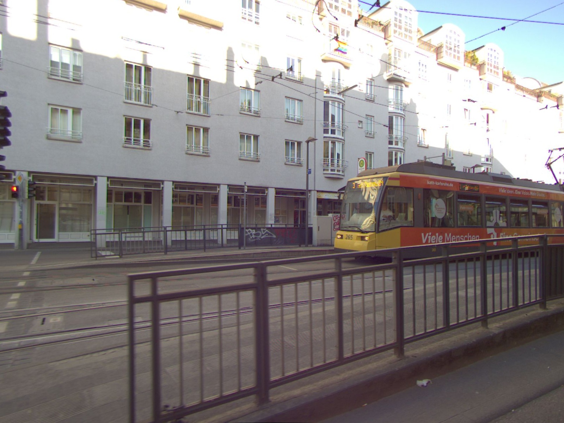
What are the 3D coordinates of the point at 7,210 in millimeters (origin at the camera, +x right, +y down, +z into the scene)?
(-14241, -64, 17656)

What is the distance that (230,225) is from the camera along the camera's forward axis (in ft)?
79.6

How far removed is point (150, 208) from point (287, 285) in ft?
51.0

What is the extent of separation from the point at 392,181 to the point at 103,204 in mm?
13948

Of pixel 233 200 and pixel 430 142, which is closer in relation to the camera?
pixel 233 200

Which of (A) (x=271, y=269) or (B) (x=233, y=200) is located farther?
(B) (x=233, y=200)

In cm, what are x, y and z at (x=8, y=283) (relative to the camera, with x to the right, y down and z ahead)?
(-688, 174, 853)

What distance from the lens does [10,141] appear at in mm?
15301

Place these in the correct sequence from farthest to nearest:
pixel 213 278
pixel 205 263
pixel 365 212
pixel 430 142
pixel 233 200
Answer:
pixel 430 142
pixel 233 200
pixel 365 212
pixel 205 263
pixel 213 278

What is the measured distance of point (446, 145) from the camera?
108 ft

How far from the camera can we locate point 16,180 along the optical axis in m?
15.2

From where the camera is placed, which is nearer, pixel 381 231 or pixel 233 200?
pixel 381 231

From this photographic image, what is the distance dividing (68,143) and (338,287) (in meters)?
15.2

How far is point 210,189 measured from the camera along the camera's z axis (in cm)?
2200

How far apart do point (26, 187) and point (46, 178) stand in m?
0.87

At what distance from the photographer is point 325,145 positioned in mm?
25884

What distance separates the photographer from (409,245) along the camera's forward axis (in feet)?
37.6

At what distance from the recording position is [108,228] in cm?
2017

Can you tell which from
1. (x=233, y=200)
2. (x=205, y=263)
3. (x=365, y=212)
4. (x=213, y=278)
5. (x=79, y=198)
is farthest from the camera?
(x=233, y=200)

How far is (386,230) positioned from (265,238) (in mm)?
4964

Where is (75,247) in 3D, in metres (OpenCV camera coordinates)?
(-11.62, 1.94, 19.22)

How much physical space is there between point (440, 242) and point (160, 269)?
365 inches

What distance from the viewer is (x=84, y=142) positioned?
55.4 ft
